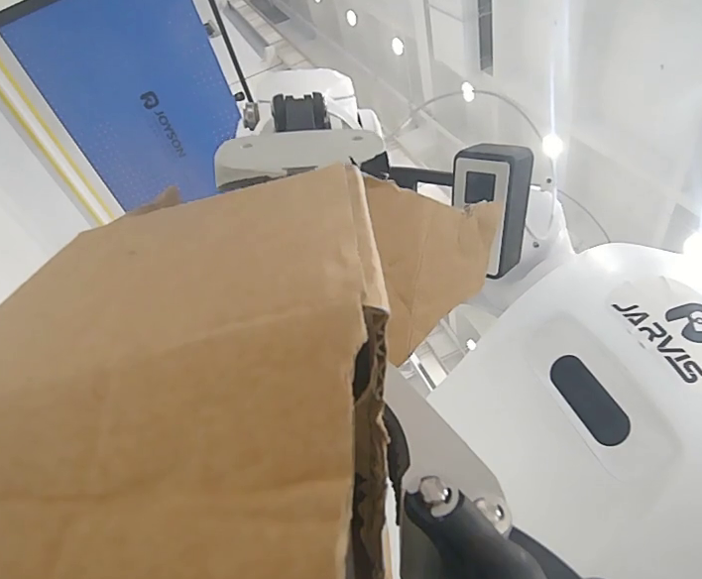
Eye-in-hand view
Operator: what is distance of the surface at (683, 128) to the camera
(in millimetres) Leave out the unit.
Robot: 4024
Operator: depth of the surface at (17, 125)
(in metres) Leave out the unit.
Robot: 2.547
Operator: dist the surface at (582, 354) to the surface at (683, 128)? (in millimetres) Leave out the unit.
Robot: 4795
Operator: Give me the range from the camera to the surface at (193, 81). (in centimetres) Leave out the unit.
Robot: 274.4
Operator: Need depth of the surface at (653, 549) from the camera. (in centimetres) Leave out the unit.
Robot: 23.1
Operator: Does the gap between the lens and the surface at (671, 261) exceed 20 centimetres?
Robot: yes
